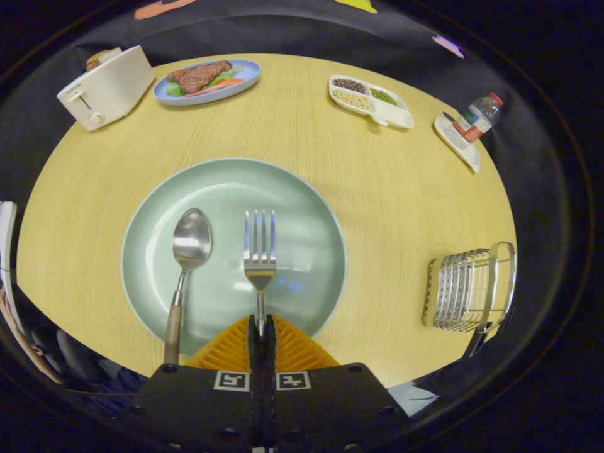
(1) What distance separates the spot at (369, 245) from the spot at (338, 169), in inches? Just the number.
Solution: 4.2
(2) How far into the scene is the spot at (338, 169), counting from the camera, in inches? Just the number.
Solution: 9.1
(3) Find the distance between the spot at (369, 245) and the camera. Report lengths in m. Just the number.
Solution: 0.207
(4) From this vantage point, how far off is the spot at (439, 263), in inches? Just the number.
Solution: 7.7
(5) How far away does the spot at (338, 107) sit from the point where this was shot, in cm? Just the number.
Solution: 28.3
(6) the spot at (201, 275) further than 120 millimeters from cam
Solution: yes
